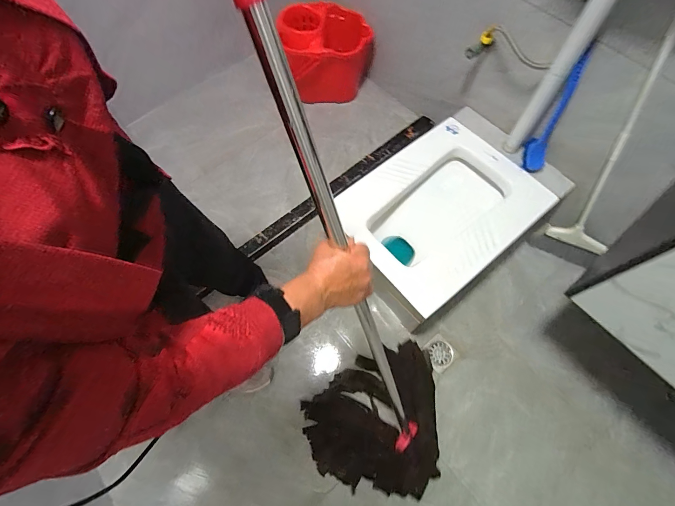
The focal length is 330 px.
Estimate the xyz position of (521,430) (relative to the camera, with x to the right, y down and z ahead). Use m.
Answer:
(0.556, 0.538, 1.013)

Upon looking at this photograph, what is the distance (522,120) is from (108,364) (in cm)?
128.3

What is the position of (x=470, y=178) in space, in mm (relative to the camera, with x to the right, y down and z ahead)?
(473, -266, 1191)

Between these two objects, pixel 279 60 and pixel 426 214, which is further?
pixel 426 214

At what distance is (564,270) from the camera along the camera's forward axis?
1.158 meters

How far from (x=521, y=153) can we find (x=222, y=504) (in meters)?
1.424

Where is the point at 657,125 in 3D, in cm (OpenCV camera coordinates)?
(79.4, -31.8, 83.1)

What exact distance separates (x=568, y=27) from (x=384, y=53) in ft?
2.462

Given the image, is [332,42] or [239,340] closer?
[239,340]

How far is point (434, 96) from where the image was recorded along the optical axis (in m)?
1.327

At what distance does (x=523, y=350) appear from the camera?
1101 millimetres

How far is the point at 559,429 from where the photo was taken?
101.9cm

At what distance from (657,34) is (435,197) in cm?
63.9

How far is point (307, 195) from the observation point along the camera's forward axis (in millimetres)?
1368

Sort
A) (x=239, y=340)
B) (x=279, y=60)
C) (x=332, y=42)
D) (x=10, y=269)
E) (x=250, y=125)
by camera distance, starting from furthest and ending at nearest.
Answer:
(x=250, y=125) → (x=332, y=42) → (x=239, y=340) → (x=279, y=60) → (x=10, y=269)

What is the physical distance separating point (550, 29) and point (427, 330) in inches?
36.37

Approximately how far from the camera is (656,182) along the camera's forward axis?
2.964 feet

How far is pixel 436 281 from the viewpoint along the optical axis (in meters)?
0.951

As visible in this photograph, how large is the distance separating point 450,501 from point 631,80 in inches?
46.95

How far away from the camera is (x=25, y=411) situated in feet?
0.580

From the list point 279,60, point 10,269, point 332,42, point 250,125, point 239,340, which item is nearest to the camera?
point 10,269

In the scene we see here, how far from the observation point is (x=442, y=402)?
103.7 cm

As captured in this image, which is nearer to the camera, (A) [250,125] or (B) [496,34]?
(B) [496,34]
